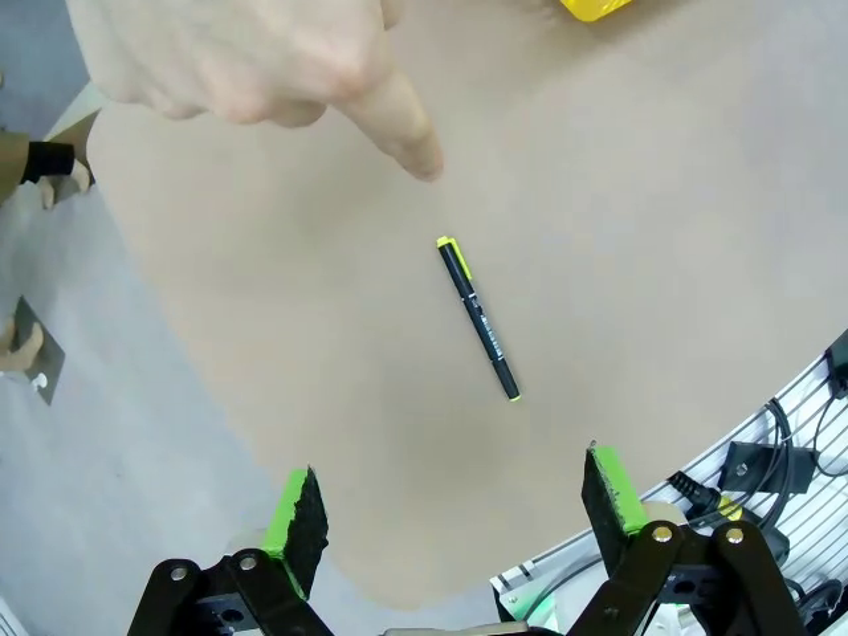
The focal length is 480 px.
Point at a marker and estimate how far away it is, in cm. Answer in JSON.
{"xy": [457, 268], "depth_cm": 34.9}
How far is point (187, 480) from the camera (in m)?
1.434
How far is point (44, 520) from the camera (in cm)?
164.0
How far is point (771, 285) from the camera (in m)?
0.321
